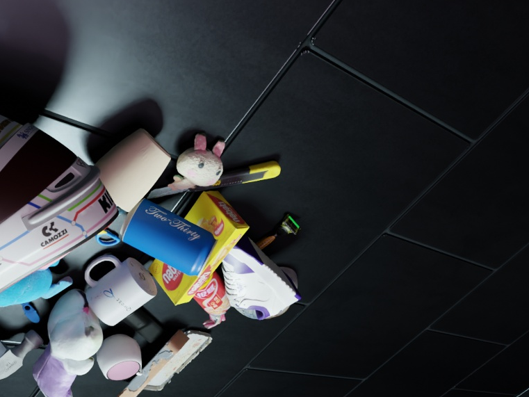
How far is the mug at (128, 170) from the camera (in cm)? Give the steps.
Opposite edges: (112, 200), (164, 149)
Actual size across the line of sight ≈ 10.9 cm
Apparent size = √((164 − 112)² + (200 − 149)²) = 73 px
Focal length ≈ 640 px
Depth = focal length × actual size / apparent size = 640 × 10.9 / 73 = 95.6 cm
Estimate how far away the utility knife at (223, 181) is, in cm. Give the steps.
Opposite edges: (148, 198), (280, 167)
Actual size across the line of sight ≈ 22.8 cm
Apparent size = √((280 − 148)² + (198 − 167)²) = 136 px
Depth = focal length × actual size / apparent size = 640 × 22.8 / 136 = 107.3 cm
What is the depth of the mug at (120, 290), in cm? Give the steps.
Opposite edges: (88, 306), (143, 266)
Actual size across the line of sight ≈ 12.1 cm
Apparent size = √((143 − 88)² + (306 − 266)²) = 68 px
Depth = focal length × actual size / apparent size = 640 × 12.1 / 68 = 113.9 cm
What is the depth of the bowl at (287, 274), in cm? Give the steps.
Opposite edges: (245, 316), (296, 272)
Actual size across the line of sight ≈ 14.2 cm
Apparent size = √((296 − 245)² + (316 − 272)²) = 67 px
Depth = focal length × actual size / apparent size = 640 × 14.2 / 67 = 135.6 cm
